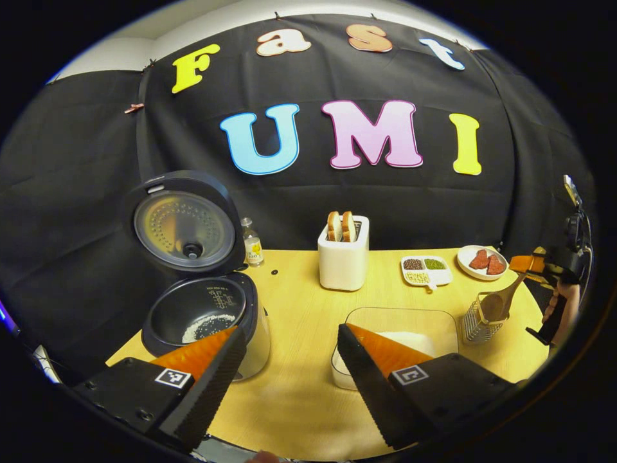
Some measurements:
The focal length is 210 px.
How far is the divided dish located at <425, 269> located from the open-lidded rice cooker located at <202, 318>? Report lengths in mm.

653

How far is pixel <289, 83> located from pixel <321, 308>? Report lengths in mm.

894

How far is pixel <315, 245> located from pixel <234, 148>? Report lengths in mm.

579

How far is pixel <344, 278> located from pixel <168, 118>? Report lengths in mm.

1116

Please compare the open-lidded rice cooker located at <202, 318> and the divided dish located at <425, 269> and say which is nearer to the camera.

open-lidded rice cooker

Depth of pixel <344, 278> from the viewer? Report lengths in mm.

533

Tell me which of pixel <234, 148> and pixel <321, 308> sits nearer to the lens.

pixel <321, 308>

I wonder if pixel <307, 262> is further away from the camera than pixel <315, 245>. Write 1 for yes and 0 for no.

0

